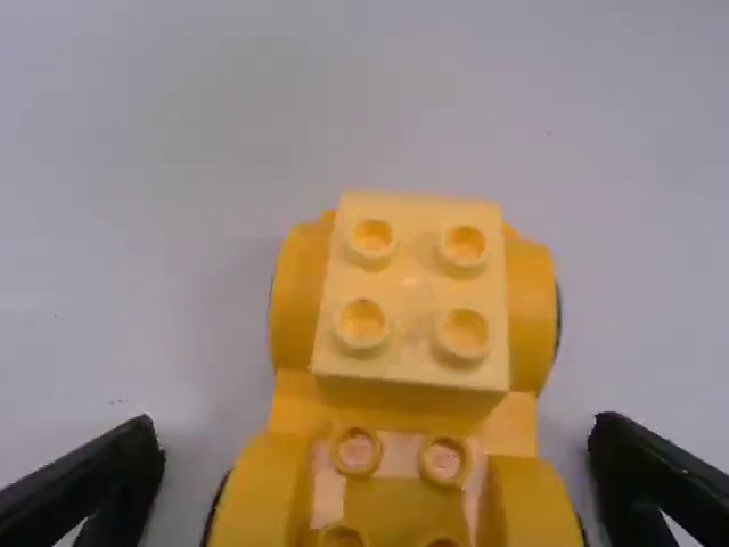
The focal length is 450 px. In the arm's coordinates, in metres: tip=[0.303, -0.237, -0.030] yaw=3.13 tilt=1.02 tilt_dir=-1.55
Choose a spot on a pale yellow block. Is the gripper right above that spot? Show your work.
Pale yellow block: at (414, 296)
Going straight down, the gripper lands at: (376, 439)
Error right in the picture: about 0.008 m
Error up in the picture: about 0.017 m
Picture right, in the arm's axes = (cos(yaw), sin(yaw)) = (cos(3.13), sin(3.13)) = (-1.000, 0.012)
Picture up, in the arm's axes = (-sin(yaw), cos(yaw)) = (-0.012, -1.000)
Move = error right * picture right + error up * picture up = 0.008 * (-1.000, 0.012) + 0.017 * (-0.012, -1.000) = (-0.008, -0.017) m
Target = tip + move = (0.303, -0.237) + (-0.008, -0.017) = (0.295, -0.254) m
Length of the move = sqrt((-0.008)^2 + (-0.017)^2) = 0.019 m
Lined up (within 0.02 m)? 0.019 < 0.02, so yes
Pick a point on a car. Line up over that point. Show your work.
Car: at (299, 309)
Going straight down, the gripper lands at: (376, 439)
Error right in the picture: about -0.013 m
Error up in the picture: about 0.020 m
Picture right, in the arm's axes = (cos(yaw), sin(yaw)) = (cos(3.13), sin(3.13)) = (-1.000, 0.012)
Picture up, in the arm's axes = (-sin(yaw), cos(yaw)) = (-0.012, -1.000)
Move = error right * picture right + error up * picture up = -0.013 * (-1.000, 0.012) + 0.020 * (-0.012, -1.000) = (0.013, -0.020) m
Target = tip + move = (0.303, -0.237) + (0.013, -0.020) = (0.316, -0.257) m
Length of the move = sqrt(0.013^2 + (-0.020)^2) = 0.024 m
Lined up before the move (within 0.02 m)? 0.024 >= 0.02, so no
